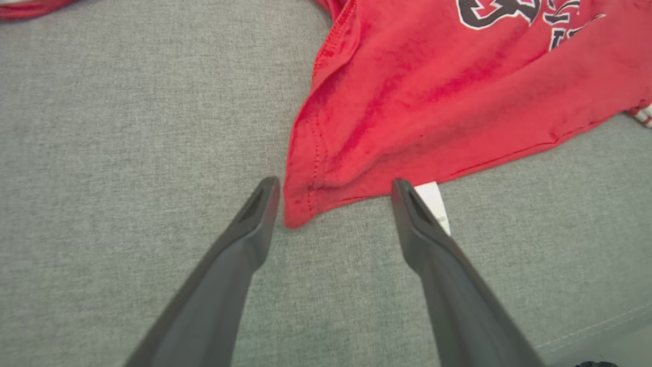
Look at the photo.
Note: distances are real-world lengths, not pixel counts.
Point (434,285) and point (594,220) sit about 17 cm from each other.
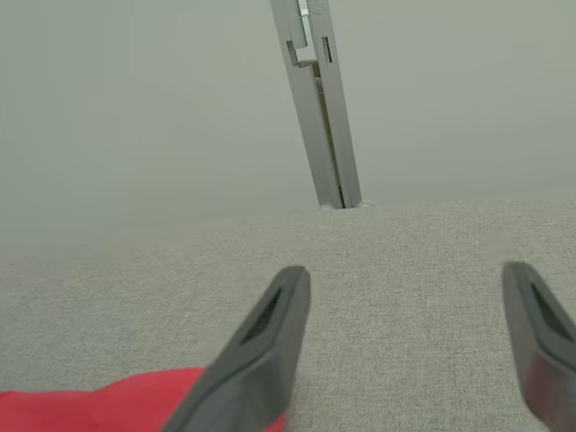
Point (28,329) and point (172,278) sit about 11 cm from each other.
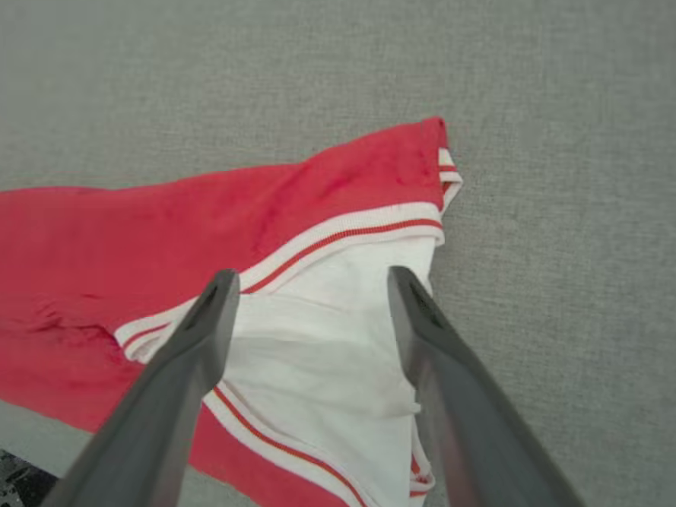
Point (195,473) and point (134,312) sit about 9 cm from each other.
